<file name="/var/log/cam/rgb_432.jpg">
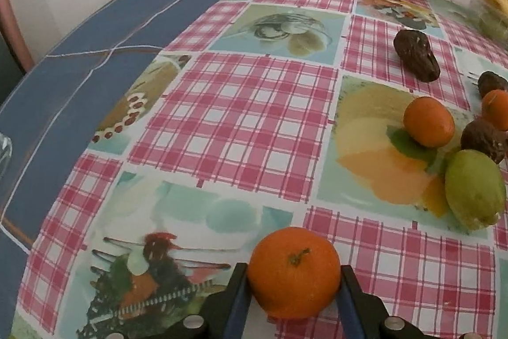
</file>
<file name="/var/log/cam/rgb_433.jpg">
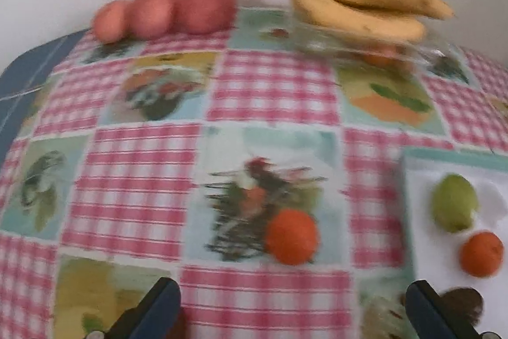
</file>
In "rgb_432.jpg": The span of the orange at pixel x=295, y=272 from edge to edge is 0.04 m.
